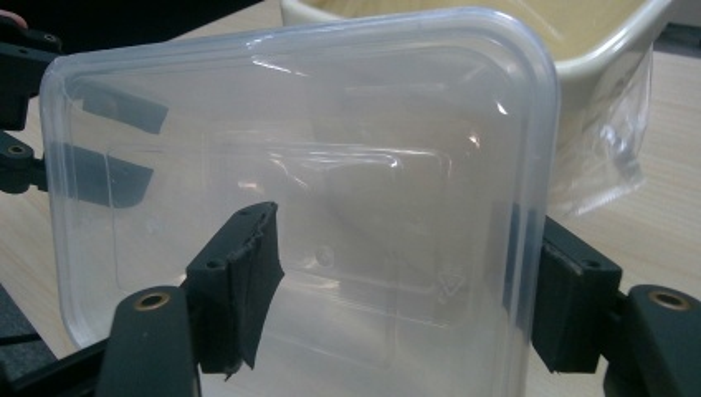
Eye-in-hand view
- I'd like the distance from the camera to pixel (262, 23).
- 57.5 cm
- Seen from the camera, which is farther off, pixel (642, 28) or pixel (667, 202)?
- pixel (667, 202)
- Does the camera see pixel (614, 37) at a greater distance than pixel (594, 184)?
- no
- Compute the depth of pixel (688, 177) in camera coordinates.
- 28.6 cm
- i need the depth for pixel (632, 186)
- 28.2 cm
